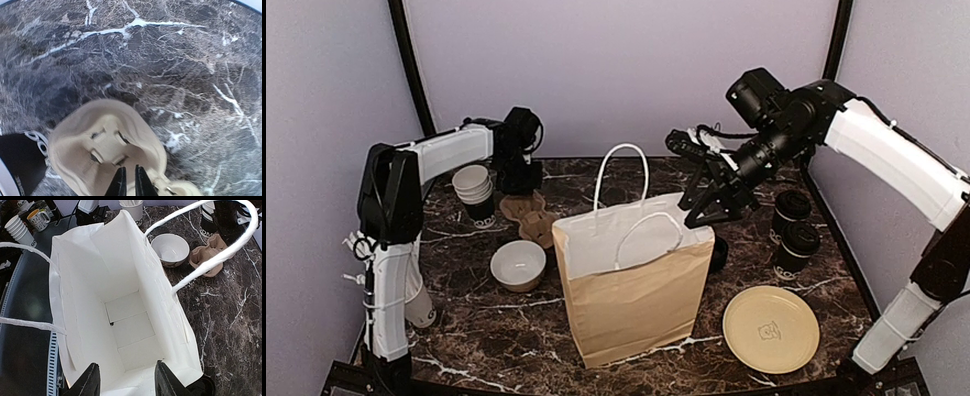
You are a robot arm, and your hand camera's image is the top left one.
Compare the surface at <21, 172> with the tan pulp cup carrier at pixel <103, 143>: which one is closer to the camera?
the surface at <21, 172>
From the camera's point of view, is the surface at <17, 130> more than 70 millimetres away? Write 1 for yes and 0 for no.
1
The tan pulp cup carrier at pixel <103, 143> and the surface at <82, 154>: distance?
~2.8 centimetres
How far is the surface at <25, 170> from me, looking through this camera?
~9.1 centimetres
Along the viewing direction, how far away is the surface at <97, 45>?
~16.5 centimetres
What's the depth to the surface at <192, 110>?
~16.7 centimetres
